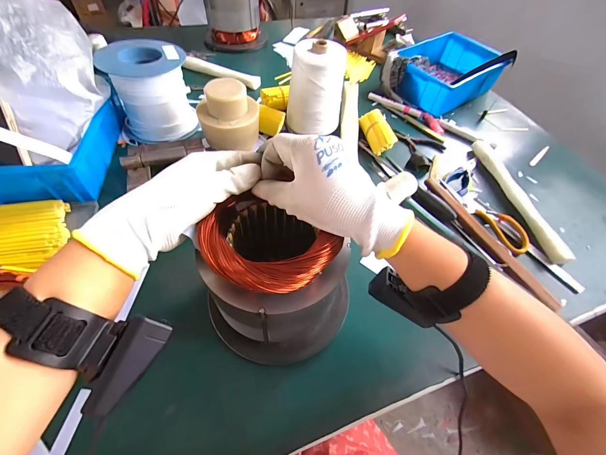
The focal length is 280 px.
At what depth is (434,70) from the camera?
830 millimetres

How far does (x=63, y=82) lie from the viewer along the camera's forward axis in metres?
0.420

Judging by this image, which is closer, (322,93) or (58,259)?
(58,259)

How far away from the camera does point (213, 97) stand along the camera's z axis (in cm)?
48.2

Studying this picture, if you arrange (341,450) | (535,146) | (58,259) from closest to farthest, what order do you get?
(58,259) < (341,450) < (535,146)

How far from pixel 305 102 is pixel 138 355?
511mm

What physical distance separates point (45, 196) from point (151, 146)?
0.600 feet

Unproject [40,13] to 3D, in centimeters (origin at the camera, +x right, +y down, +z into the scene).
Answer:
(-38.1, -31.0, 40.3)

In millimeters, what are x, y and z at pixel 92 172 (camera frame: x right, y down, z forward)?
(-347, -92, 459)

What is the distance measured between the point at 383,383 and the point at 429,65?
2.913ft

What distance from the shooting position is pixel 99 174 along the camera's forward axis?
0.483m

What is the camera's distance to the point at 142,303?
391 millimetres

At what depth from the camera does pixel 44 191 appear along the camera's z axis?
1.446 feet

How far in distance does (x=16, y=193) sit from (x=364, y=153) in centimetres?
62.0

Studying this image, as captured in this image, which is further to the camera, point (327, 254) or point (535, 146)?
point (535, 146)

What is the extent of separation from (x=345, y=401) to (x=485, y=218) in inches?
15.79

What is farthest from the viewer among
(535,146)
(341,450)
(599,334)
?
(599,334)

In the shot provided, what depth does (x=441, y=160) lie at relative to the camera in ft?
2.126

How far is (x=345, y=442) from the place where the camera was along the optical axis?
16.38 inches

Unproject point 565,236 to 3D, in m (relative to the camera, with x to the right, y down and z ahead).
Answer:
(0.497, 0.017, 0.524)

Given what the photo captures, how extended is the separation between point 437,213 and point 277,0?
2447 millimetres

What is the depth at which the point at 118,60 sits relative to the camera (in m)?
0.495

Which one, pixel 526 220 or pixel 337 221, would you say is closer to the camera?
pixel 337 221
